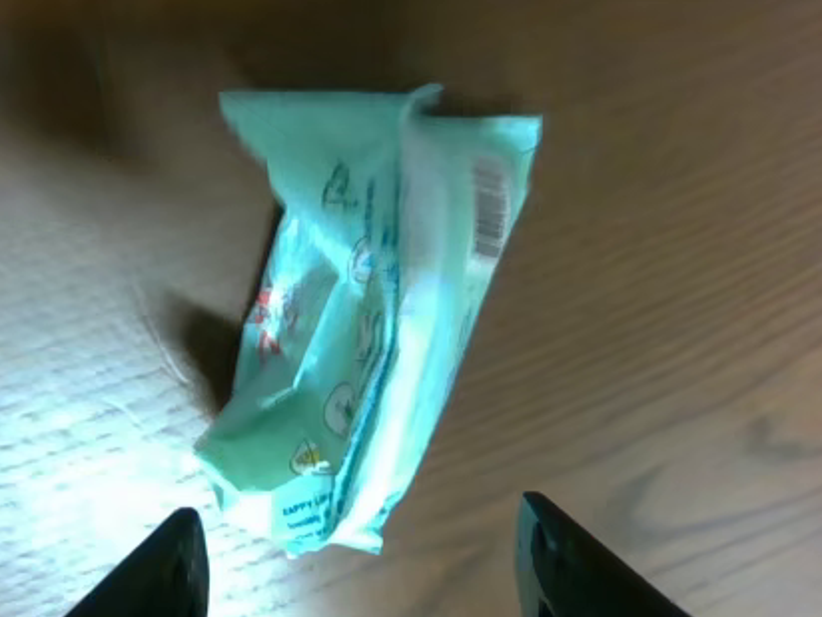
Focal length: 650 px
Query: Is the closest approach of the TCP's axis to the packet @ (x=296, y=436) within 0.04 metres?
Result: yes
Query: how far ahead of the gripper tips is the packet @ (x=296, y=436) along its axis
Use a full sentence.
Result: The fingertips would draw even with the packet @ (x=296, y=436) after a forward move of 4.7 centimetres.
